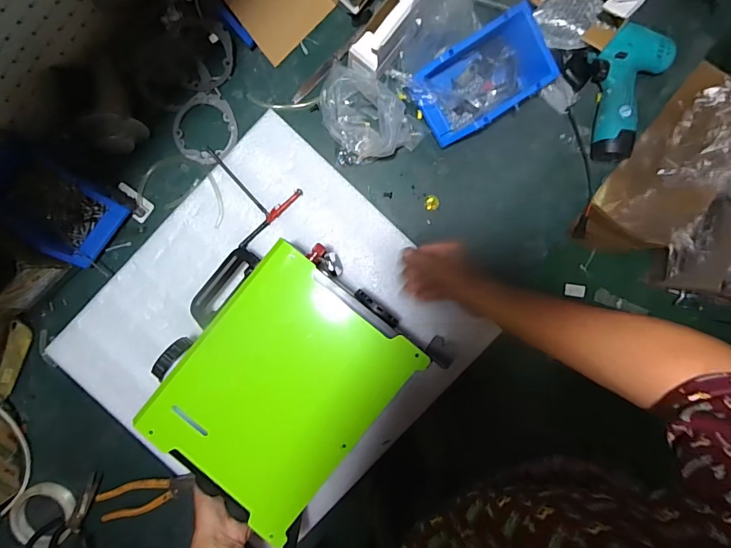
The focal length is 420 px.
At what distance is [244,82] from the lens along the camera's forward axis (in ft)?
2.131

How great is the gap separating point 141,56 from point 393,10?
0.378m

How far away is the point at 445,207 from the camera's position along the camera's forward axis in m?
0.676

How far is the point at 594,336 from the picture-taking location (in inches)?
16.61

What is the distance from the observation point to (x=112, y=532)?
0.645m

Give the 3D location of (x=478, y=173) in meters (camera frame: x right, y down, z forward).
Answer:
(0.179, -0.161, 0.675)

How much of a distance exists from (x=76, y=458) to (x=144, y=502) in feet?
0.414

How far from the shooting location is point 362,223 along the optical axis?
2.172 feet

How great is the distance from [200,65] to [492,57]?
0.452 m

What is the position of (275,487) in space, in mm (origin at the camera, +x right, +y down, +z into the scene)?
(-111, 259, 508)

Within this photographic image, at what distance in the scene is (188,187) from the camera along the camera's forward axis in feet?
2.164

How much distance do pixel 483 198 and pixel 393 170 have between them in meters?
0.150

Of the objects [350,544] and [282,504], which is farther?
[350,544]

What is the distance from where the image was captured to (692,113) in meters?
1.107

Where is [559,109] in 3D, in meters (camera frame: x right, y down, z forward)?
(0.306, -0.261, 0.676)

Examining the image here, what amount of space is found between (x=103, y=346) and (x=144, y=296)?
0.315 feet

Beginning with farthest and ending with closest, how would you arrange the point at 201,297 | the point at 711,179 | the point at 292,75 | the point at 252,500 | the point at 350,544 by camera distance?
the point at 350,544
the point at 711,179
the point at 292,75
the point at 201,297
the point at 252,500

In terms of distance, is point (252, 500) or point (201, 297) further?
point (201, 297)

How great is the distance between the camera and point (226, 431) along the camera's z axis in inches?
19.98

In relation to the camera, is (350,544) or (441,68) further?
(350,544)

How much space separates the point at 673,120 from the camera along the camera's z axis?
116.3 centimetres

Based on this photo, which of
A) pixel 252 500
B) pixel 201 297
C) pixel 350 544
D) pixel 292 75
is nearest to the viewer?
pixel 252 500

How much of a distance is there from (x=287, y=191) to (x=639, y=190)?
1.121 m
